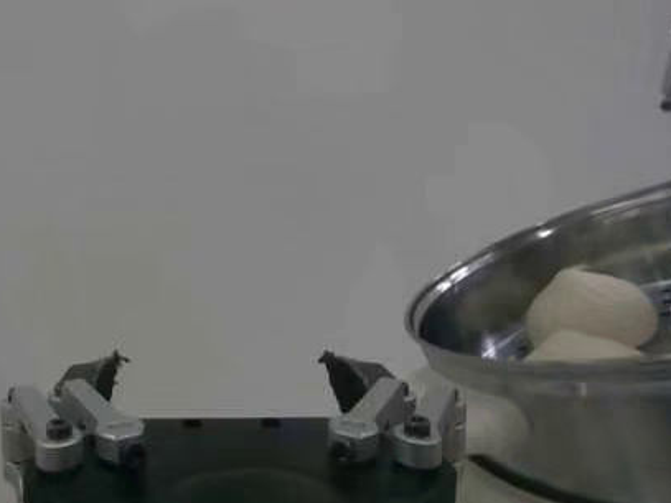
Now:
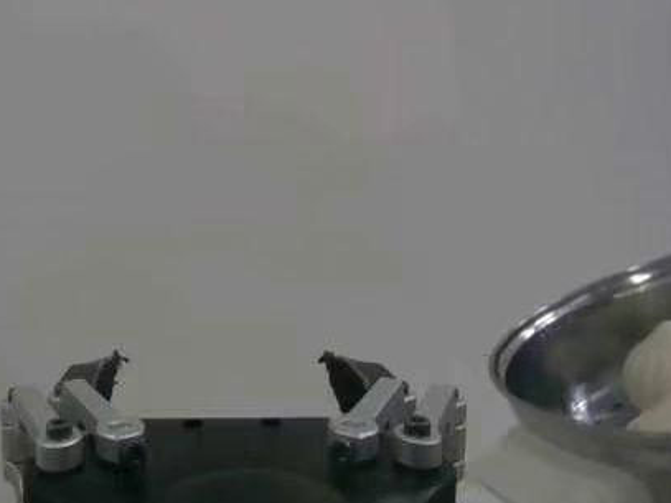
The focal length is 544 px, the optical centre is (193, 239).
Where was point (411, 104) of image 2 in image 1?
[348, 70]
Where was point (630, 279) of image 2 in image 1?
[535, 235]
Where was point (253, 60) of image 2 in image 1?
[194, 24]
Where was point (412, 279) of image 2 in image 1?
[349, 240]
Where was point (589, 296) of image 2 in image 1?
[498, 251]
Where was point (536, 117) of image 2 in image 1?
[466, 84]
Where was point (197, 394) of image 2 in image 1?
[143, 355]
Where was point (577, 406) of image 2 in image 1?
[488, 352]
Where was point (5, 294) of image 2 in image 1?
out of view
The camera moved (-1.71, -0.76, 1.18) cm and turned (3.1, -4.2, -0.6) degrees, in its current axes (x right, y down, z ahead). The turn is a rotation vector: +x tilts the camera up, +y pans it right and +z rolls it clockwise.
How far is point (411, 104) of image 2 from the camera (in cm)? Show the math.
Same point in image 1: (348, 70)
Lens distortion: small
Corrected for the turn = (348, 70) rotated by (-3.1, 4.2, 0.6) degrees = (391, 100)
Disparity in x = 391 − 411 = -20 px
Pixels from centre = 391 − 193 = 198 px
Depth = (focal length × move right − pixels from centre × move ahead) / disparity = (544 × (-1.71) − 198 × 1.18) / (-20) = (-930.24 − 233.64) / (-20) = -1163.88 / (-20) = 58.2 cm
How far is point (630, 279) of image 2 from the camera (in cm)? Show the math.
Same point in image 1: (535, 235)
Lens distortion: small
Corrected for the turn = (535, 235) rotated by (-3.1, 4.2, 0.6) degrees = (594, 269)
Disparity in x = 594 − 630 = -36 px
Pixels from centre = 594 − 193 = 401 px
Depth = (focal length × move right − pixels from centre × move ahead) / disparity = (544 × (-1.71) − 401 × 1.18) / (-36) = (-930.24 − 473.18) / (-36) = -1403.42 / (-36) = 39.0 cm
